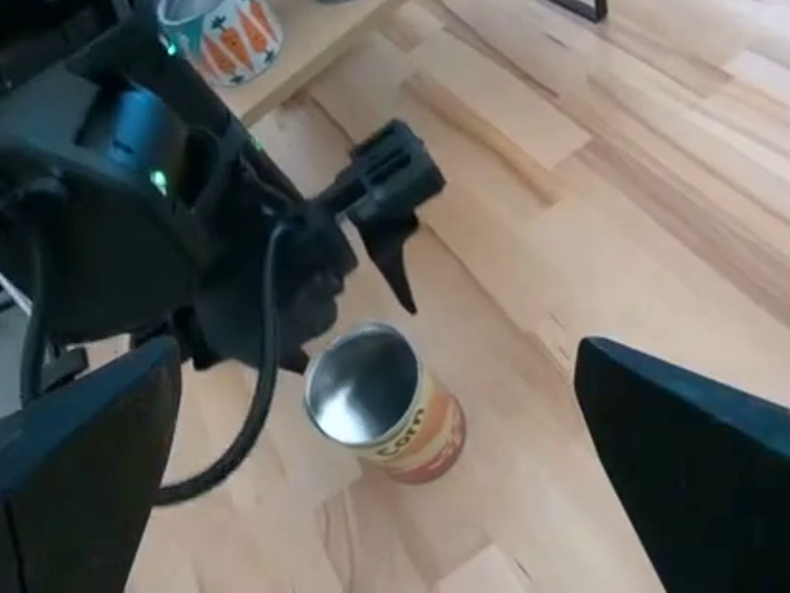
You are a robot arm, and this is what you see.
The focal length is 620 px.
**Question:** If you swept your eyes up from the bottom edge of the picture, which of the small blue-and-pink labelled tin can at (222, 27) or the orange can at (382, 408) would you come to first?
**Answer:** the orange can

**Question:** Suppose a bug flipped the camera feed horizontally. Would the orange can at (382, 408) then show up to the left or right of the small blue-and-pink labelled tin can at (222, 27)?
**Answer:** left

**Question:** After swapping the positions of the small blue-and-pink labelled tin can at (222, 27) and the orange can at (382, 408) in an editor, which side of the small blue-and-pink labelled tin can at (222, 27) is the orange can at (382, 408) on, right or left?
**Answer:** left

